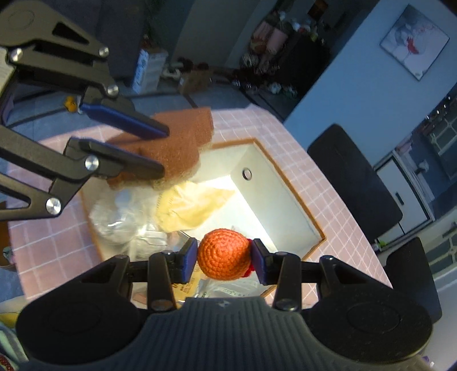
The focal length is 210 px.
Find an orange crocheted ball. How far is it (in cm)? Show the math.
Pixel: (224, 252)
Opposite edges: (224, 228), (224, 280)
Apparent size = 280 − 228 = 52 px
True size ≈ 3.4 cm
Distance from the camera = focal length × true size ÷ apparent size = 210 × 3.4 ÷ 52 = 13.7 cm
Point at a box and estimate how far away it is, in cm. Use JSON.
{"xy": [151, 59], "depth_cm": 121.1}
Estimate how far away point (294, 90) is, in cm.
264.0
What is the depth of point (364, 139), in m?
1.361
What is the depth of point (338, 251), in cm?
43.8
